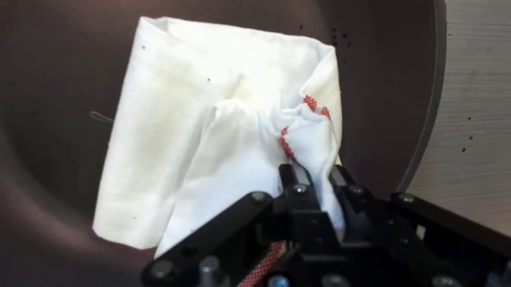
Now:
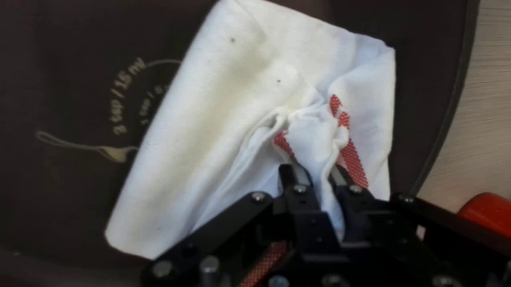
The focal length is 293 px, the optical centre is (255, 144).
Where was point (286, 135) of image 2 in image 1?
moved
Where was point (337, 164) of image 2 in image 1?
moved
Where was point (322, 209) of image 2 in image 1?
moved
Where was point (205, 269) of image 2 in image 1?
on the gripper
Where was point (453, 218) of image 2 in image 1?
on the gripper
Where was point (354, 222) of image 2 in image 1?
on the gripper
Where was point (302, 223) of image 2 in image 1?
on the gripper
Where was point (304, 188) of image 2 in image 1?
on the gripper
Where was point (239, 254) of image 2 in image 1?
on the gripper
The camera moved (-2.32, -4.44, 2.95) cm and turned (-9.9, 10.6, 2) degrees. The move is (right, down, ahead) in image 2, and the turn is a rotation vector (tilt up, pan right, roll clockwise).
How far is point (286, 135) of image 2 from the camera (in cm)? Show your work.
In image 1: it moved, so can't triangulate
Depth ≈ 16.0 cm
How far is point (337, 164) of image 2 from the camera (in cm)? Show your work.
In image 1: it moved, so can't triangulate
Depth ≈ 16.0 cm
